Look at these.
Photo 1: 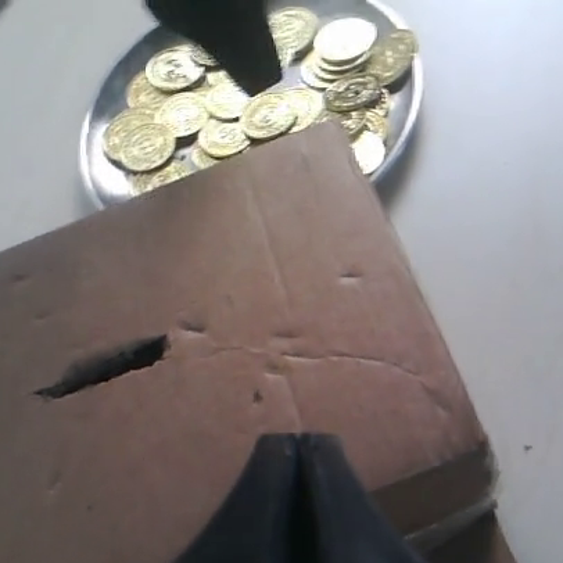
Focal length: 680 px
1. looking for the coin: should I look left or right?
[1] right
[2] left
2
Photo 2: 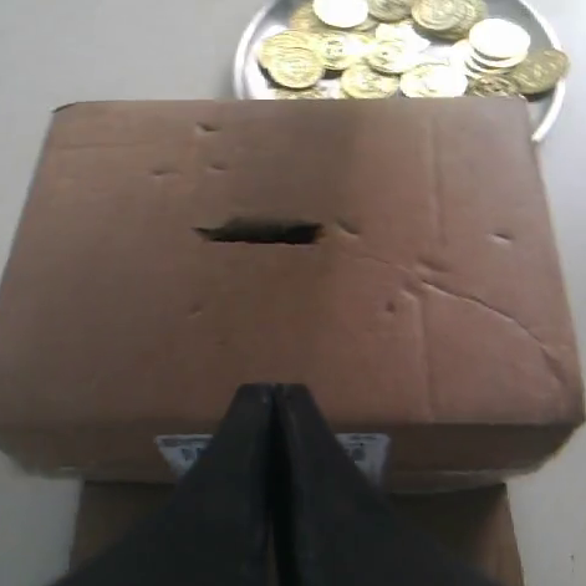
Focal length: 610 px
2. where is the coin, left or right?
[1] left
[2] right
2
